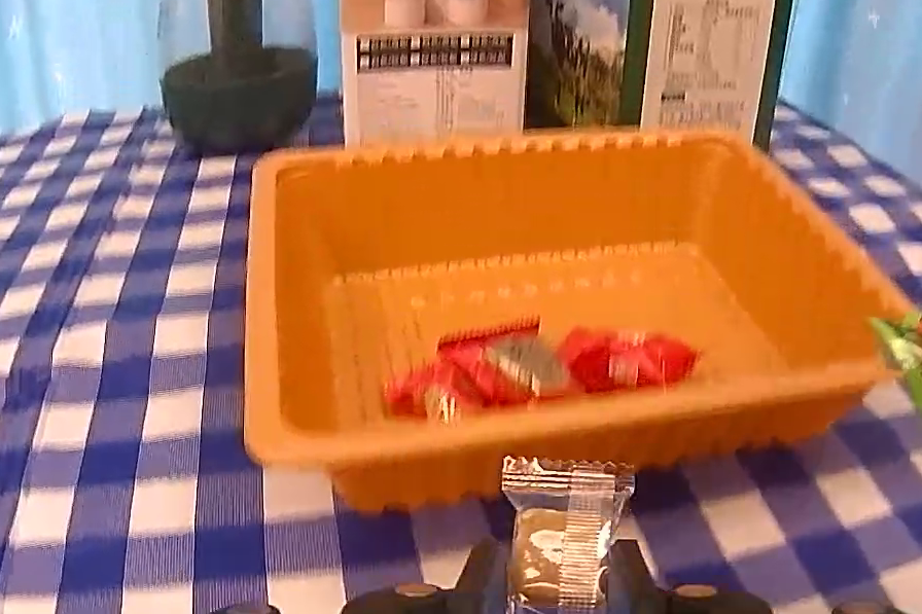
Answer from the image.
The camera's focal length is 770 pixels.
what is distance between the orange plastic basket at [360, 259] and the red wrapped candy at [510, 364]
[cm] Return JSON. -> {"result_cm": 13.4}
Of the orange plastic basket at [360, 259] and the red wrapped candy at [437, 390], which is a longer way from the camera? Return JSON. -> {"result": "orange plastic basket"}
